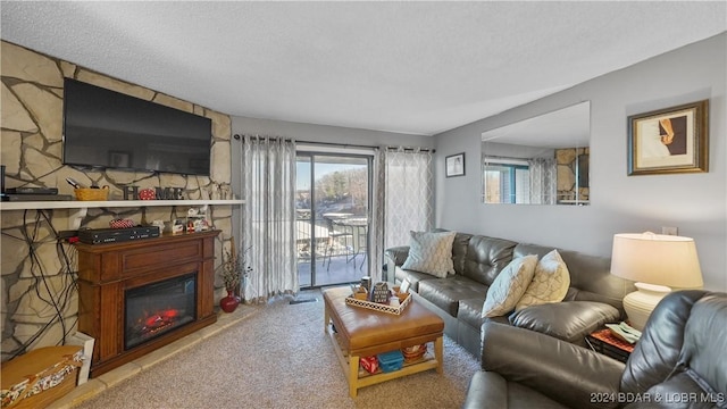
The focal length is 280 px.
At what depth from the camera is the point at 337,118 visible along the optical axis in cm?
351

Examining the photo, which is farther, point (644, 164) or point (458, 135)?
point (458, 135)

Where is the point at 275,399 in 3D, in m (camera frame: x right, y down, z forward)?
(-0.59, 1.30, 1.86)

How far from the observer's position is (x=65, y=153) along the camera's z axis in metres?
2.09

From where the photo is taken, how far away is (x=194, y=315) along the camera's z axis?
2766mm

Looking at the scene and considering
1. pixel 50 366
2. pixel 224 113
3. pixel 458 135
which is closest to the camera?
pixel 50 366

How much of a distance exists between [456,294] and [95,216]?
3182 mm

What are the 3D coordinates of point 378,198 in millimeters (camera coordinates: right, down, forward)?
(223, -91, 4051)

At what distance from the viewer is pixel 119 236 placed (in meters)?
2.15

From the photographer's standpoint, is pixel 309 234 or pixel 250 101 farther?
pixel 309 234

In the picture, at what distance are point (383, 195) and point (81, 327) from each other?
3.30m

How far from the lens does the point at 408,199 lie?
4266 millimetres

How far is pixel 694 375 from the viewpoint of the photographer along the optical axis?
100 centimetres

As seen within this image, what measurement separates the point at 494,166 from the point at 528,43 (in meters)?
1.75

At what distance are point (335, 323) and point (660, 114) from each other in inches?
109

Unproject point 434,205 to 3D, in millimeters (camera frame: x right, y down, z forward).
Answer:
(1128, 9, 4426)

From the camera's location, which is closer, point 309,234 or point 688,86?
point 688,86

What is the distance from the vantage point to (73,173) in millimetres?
2188

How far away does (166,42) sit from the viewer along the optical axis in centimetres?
177

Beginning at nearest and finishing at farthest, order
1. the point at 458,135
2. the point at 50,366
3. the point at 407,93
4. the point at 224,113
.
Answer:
1. the point at 50,366
2. the point at 407,93
3. the point at 224,113
4. the point at 458,135

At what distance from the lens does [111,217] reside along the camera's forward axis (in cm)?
245

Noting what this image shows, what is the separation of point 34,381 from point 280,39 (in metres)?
2.55

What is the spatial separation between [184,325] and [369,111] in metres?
2.90
